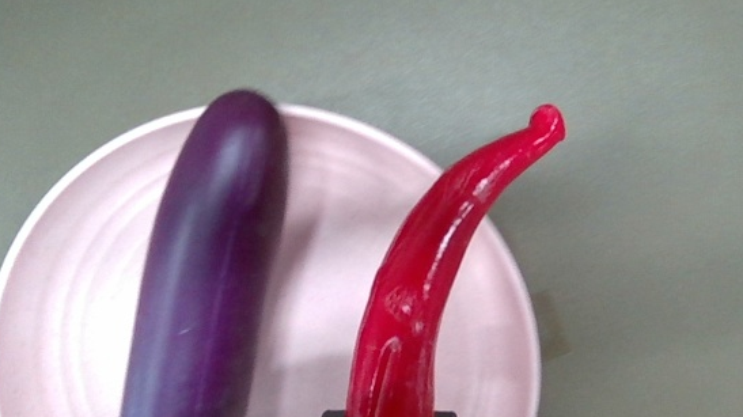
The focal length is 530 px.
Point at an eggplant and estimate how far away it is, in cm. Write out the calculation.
Pixel: (216, 232)
Endpoints: (141, 297), (259, 320)
Apparent span = sqrt((259 - 141)**2 + (320 - 297)**2) = 120 px
Physical span ~ 3.6 cm
Distance = focal length * physical span / apparent span = 530 * 3.6 / 120 = 15.9 cm
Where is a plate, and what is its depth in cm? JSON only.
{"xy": [59, 325], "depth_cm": 19.9}
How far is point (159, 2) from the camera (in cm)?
19.8
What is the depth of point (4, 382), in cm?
18.7
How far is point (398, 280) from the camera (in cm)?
13.8
